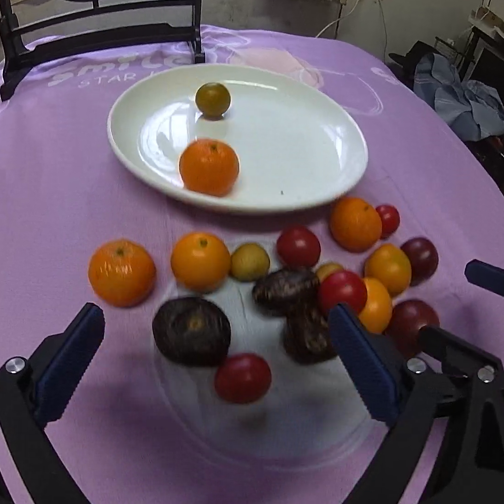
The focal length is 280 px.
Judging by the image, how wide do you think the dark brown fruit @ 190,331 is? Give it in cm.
Something like 4.4 cm.

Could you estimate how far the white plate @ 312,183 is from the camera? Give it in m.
Maybe 0.242 m.

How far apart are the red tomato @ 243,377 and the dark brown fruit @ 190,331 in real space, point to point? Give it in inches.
1.5 in

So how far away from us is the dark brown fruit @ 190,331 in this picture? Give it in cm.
Depth: 14.7 cm.

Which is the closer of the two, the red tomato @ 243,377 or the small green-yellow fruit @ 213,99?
The red tomato, by the look of it.

